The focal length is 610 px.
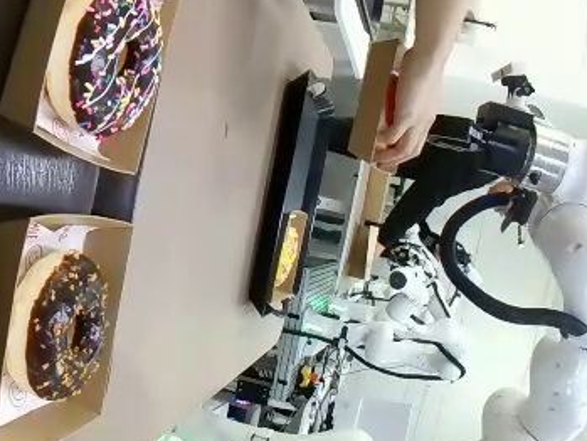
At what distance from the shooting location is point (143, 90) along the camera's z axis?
1.234 ft

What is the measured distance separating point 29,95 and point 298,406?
2.810 m

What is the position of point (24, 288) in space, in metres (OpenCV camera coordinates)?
(-0.150, 0.035, 0.316)

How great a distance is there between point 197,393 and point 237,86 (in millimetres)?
396

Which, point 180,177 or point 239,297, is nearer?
point 180,177

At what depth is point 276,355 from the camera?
107.04 inches

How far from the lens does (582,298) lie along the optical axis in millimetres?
739

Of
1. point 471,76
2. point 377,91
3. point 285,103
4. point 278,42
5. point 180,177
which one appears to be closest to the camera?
point 180,177

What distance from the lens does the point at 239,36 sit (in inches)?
26.93

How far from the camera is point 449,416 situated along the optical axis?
4471mm

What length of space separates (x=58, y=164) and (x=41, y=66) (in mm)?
99

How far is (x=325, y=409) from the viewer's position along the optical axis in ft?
9.793

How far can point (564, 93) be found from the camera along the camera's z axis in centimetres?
429.3

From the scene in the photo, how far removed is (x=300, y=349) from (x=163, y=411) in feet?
7.008

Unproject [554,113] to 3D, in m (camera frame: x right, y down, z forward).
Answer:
(2.010, -0.869, 4.412)

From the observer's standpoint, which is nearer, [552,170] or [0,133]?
[0,133]

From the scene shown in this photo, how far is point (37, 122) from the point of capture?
0.309 m

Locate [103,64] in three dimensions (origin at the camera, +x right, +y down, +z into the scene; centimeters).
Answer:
(-10.5, -9.0, 32.6)

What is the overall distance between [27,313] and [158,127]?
0.245 metres

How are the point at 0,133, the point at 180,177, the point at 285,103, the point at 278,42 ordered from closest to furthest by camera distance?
the point at 0,133 < the point at 180,177 < the point at 278,42 < the point at 285,103

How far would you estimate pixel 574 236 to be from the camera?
72.9 centimetres

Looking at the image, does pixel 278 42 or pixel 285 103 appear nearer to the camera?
pixel 278 42

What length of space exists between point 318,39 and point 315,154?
21.5 centimetres
